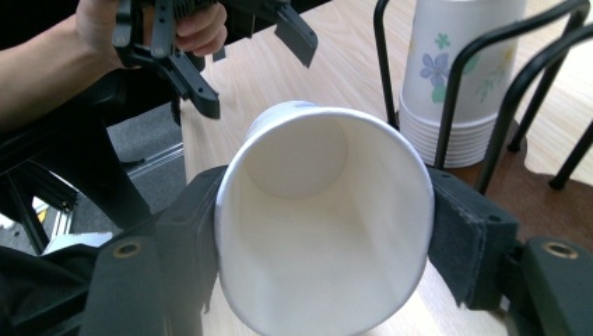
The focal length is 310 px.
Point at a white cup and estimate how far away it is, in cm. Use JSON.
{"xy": [326, 199], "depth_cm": 15.5}
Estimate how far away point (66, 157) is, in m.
0.41
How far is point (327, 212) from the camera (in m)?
0.14
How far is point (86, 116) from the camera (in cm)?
37.2
